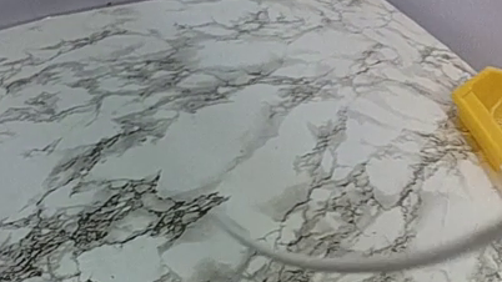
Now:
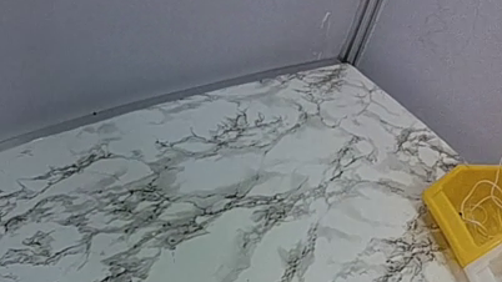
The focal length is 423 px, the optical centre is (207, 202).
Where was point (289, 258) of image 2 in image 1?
[319, 133]
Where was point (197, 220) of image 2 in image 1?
[219, 90]
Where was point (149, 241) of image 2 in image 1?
[166, 104]
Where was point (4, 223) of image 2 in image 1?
[6, 86]
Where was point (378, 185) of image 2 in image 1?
[406, 85]
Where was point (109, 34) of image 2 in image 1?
out of view
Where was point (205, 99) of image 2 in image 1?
out of view
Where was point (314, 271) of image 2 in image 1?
[346, 148]
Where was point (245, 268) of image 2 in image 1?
[273, 137]
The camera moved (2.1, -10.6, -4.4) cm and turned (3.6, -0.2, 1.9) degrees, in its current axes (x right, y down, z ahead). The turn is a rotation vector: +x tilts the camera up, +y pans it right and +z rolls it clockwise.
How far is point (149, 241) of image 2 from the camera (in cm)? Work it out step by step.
Match in image 1: (166, 104)
Lens distortion: small
Corrected for the turn = (166, 104) rotated by (-3.6, 0.2, -1.9) degrees = (165, 133)
Disparity in y = 133 - 241 = -108 px
Pixels from centre = 133 - 202 = -69 px
Depth = (focal length * move down - pixels from centre * move ahead) / disparity = (423 * (-10.6) - (-69) * (-4.4)) / (-108) = (-4483.8 - 303.6) / (-108) = -4787.4 / (-108) = 44.3 cm
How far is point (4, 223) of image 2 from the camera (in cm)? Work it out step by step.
Match in image 1: (6, 86)
Lens distortion: too large to triangulate
Depth by eye: about 41.8 cm
